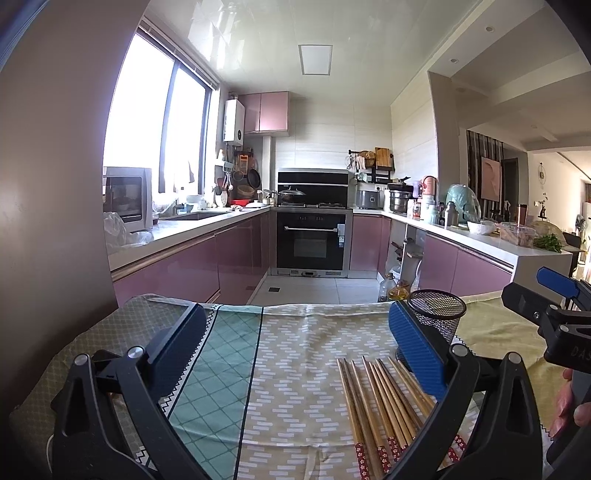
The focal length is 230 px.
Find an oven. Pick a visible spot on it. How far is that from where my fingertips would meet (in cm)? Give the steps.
Where the fingertips would meet: at (296, 298), depth ≈ 13.1 cm
Oven: at (313, 245), depth ≈ 248.6 cm
Ahead = object depth − fingertip depth = 248.6 − 13.1 = 235.5 cm
Right of the fingertips ≈ 17.5 cm
Down from the fingertips ≈ 3.9 cm
Distance = √(ahead² + right² + down²) = √(235.5² + 17.5² + 3.9²) = 236.2 cm
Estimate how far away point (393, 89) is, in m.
2.049
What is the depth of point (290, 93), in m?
2.493
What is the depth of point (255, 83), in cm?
218.6
